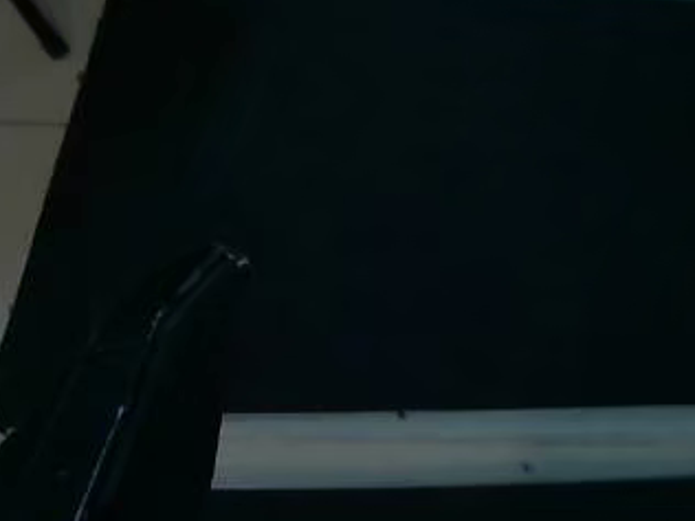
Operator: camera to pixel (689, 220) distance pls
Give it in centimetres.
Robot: I'd estimate 97.5 cm.
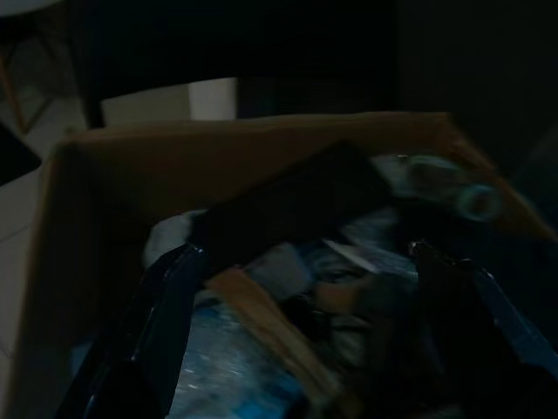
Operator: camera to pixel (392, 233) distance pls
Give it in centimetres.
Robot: I'd estimate 35.1 cm.
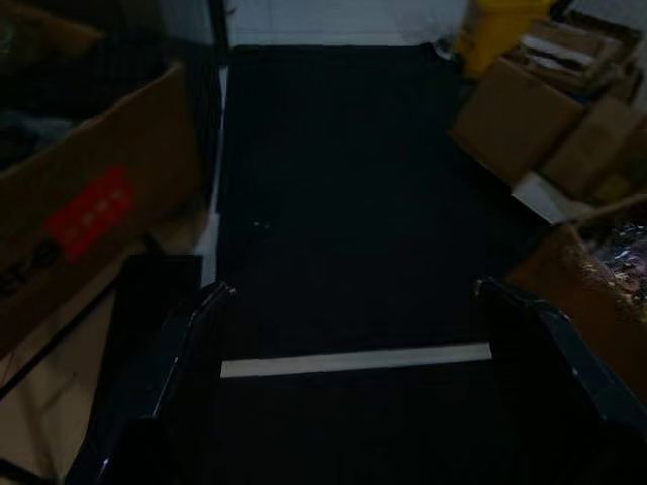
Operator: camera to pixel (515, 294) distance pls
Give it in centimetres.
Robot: I'd estimate 9.3 cm.
